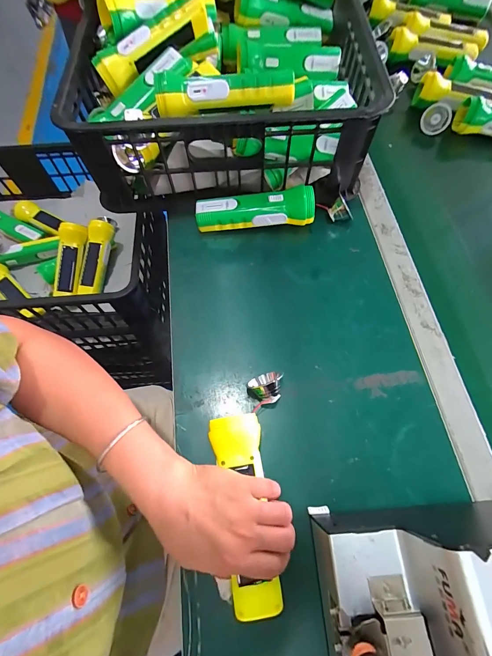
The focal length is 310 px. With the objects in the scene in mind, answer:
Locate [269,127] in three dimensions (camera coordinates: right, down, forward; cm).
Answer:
(2.8, -23.5, 36.0)

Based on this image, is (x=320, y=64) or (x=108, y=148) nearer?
(x=108, y=148)

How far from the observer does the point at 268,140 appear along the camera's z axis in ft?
1.251

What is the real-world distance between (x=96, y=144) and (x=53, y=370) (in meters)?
0.280

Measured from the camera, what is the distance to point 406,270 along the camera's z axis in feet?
1.377

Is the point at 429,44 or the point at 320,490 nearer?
the point at 320,490

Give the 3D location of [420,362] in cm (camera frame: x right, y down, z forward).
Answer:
(20.8, 4.1, 36.5)

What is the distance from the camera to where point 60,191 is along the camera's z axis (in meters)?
0.763

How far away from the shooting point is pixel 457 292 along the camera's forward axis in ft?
2.568

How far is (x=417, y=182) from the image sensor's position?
2.104ft

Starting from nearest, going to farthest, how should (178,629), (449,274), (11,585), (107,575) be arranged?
(11,585) < (107,575) < (178,629) < (449,274)

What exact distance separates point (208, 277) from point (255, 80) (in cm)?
24.2

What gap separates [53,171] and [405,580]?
3.054 feet

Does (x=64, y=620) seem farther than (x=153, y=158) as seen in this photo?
No

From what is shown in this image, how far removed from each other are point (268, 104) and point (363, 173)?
0.206m

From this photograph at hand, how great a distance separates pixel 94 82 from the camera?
0.439m

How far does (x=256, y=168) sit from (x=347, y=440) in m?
0.367

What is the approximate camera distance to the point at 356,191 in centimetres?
47.2

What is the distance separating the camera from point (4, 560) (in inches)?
7.31

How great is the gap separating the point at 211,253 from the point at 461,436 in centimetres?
38.0

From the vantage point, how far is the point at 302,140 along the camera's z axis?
15.09 inches

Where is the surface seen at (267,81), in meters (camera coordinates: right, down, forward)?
(0.026, -0.295, 0.367)

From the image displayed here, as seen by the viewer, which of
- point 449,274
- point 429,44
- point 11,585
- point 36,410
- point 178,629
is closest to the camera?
point 11,585
